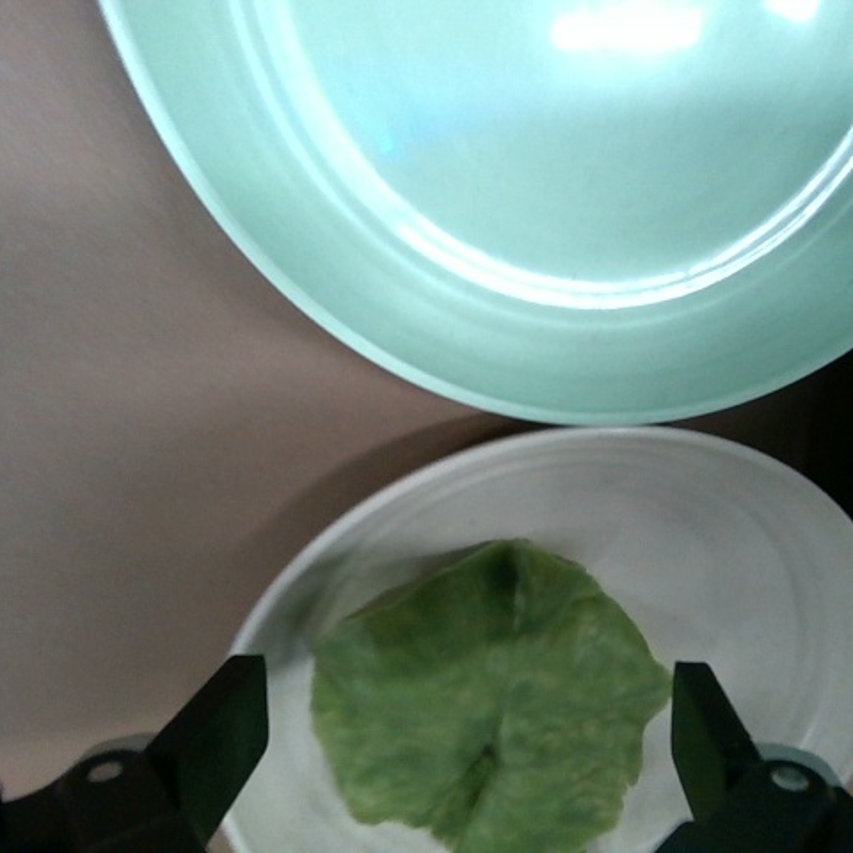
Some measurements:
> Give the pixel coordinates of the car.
I can't see the car here.
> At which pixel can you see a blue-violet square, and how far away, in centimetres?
I can't tell, because I don't see any blue-violet square.
> Find the lettuce. Give the pixel, then the depth in centimetres.
(491,695), 20.0 centimeters
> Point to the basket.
I don't see the basket anywhere in the frame.
